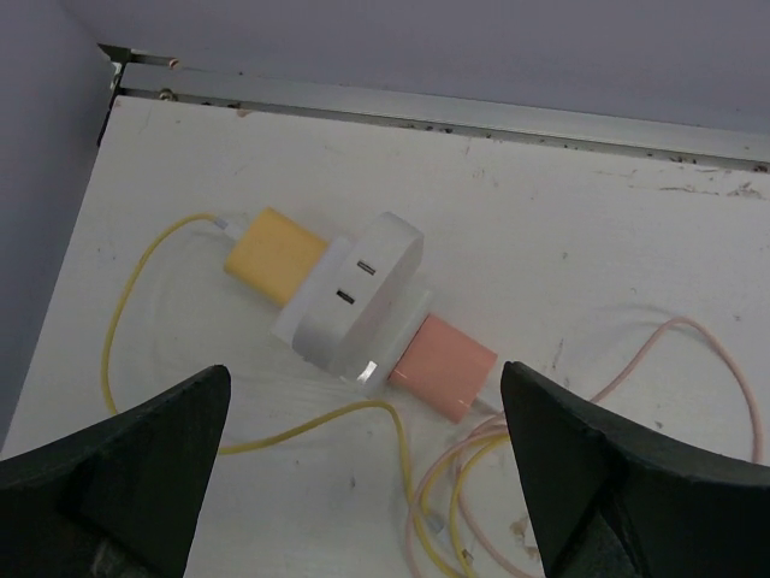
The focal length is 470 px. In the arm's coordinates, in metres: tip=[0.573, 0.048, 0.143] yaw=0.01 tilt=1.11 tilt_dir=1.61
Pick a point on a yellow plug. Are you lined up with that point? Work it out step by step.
Yellow plug: pixel (277, 253)
Spot straight below the gripper: (379, 386)
Gap right in the image ≈ -0.052 m
Gap up in the image ≈ 0.066 m
Image right, in the arm's axes = (cos(yaw), sin(yaw)) = (cos(0.01), sin(0.01)) = (1.000, 0.010)
Image up, in the arm's axes = (-sin(yaw), cos(yaw)) = (-0.010, 1.000)
Move = gap right × image right + gap up × image up = -0.052 × (1.000, 0.010) + 0.066 × (-0.010, 1.000) = (-0.053, 0.065) m
Goal = tip + move = (0.573, 0.048) + (-0.053, 0.065) = (0.520, 0.113) m
Distance to move = √((-0.053)² + 0.065²) = 0.084 m
Lined up (within 0.02 m)? 0.084 ≥ 0.02, so no
